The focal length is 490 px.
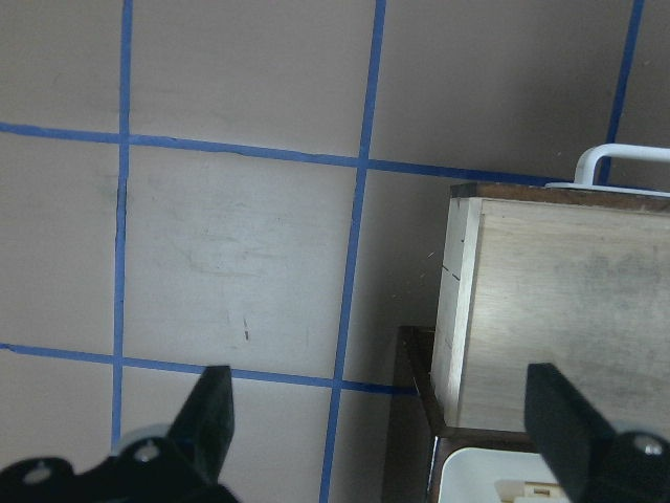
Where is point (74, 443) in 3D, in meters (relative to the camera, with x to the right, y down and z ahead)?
(-0.302, 0.218, 0.548)

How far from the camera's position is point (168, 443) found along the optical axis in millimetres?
103

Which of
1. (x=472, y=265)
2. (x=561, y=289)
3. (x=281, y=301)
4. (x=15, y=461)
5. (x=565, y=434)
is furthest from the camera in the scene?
(x=15, y=461)

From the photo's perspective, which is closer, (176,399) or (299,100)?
(299,100)

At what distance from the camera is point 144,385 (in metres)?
0.533

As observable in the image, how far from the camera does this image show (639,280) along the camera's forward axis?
14.89 inches

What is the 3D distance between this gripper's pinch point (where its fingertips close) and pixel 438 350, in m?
0.278

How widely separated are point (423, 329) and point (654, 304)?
0.689 ft

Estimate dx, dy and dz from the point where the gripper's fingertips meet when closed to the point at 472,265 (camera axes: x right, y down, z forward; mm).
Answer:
(82, -27, 195)

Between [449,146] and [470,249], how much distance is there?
6.69 inches

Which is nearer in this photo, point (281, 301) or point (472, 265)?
point (472, 265)

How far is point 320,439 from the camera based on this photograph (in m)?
0.541

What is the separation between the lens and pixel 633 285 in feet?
1.242

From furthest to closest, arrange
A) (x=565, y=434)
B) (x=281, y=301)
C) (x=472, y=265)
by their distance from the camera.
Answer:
(x=281, y=301) > (x=472, y=265) > (x=565, y=434)

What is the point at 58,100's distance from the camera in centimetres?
48.1

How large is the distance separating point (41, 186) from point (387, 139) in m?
0.354

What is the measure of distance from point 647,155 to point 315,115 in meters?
0.285

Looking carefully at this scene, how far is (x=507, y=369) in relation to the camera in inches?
15.23

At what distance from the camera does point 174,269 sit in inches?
20.09

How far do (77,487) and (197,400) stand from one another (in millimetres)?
32

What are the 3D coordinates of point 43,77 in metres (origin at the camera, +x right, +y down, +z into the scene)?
(-0.294, -0.170, 0.478)

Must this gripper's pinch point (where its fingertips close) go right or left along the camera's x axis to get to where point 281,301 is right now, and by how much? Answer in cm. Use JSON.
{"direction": "left", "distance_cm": 7.7}

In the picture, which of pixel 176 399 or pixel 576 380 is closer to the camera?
pixel 576 380

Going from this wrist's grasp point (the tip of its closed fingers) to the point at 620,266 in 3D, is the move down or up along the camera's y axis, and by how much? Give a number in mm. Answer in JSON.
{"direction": "up", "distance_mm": 26}

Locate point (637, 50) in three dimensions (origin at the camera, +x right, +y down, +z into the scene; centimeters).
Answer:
(28.0, -19.0, 46.5)

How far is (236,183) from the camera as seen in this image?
493 mm

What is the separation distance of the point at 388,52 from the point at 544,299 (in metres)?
0.268
